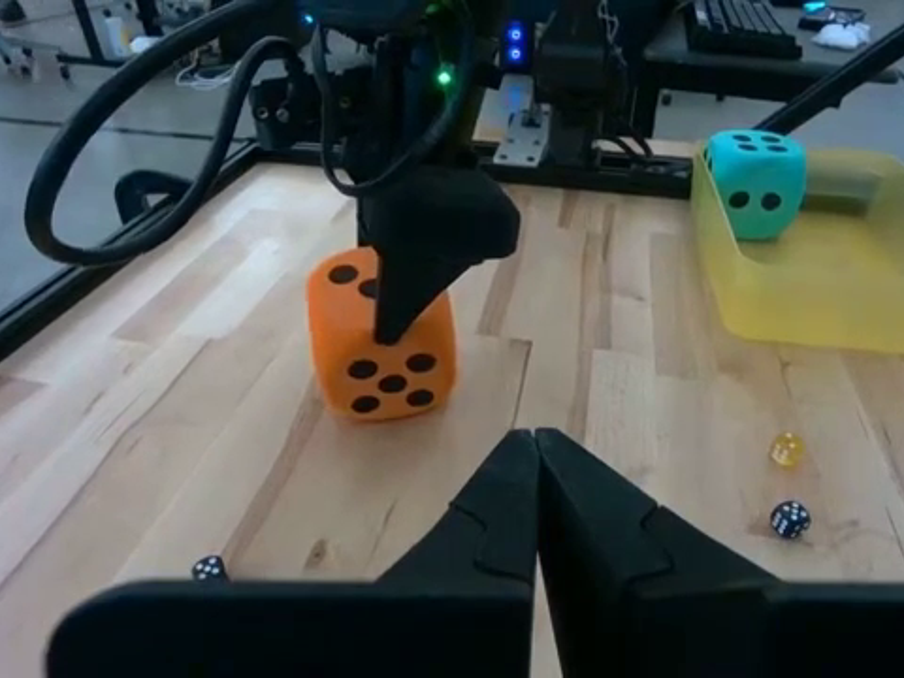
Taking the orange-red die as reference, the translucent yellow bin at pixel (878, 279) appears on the right side in the photo.
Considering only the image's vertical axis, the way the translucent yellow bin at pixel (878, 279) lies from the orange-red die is up.
